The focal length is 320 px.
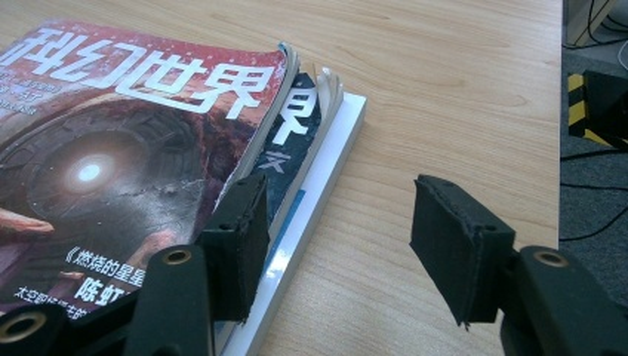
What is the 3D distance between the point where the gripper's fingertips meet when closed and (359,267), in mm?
52

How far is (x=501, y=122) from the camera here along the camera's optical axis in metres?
0.204

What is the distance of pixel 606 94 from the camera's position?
1076mm

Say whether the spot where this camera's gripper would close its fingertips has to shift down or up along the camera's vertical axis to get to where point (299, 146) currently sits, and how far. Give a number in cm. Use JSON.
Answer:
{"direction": "up", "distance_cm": 2.4}

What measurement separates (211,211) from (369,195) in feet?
0.274

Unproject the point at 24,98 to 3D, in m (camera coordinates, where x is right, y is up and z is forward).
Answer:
(-0.152, 0.042, 0.168)

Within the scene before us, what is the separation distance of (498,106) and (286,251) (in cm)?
17.3

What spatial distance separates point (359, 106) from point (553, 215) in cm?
11.7

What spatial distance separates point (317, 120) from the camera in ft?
0.524

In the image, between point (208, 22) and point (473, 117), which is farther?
point (208, 22)

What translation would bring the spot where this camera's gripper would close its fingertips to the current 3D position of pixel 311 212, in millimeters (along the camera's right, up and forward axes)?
(-9, -7, 33)

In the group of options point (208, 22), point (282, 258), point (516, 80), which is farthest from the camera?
point (208, 22)

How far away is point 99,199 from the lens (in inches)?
5.26

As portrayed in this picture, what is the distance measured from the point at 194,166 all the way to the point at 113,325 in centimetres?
8.9

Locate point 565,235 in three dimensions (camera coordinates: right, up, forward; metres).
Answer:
(0.666, -0.148, 0.840)

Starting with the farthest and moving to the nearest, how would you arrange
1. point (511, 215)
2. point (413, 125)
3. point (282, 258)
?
point (413, 125), point (511, 215), point (282, 258)

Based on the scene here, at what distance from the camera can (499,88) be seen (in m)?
0.222

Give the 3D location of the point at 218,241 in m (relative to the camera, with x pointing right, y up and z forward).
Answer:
(-0.021, -0.014, 0.071)

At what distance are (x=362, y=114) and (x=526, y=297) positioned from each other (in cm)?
14.1

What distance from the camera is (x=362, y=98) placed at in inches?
7.36

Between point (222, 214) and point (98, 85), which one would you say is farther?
point (98, 85)

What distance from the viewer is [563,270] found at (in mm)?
62

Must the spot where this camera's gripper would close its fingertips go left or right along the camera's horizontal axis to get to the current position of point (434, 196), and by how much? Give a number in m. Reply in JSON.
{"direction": "right", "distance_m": 0.025}

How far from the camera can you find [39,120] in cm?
15.9

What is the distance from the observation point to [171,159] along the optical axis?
0.145 meters

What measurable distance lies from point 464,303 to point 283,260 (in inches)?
2.95

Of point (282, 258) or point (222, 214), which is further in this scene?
point (282, 258)
